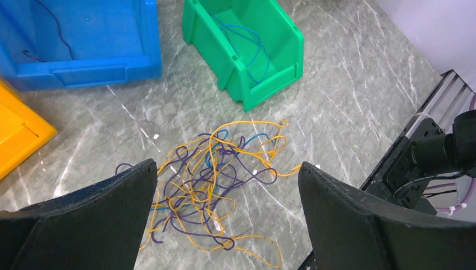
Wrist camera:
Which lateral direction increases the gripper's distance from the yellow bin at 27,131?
right
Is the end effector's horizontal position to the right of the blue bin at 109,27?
yes
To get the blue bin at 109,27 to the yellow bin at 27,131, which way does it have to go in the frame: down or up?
down
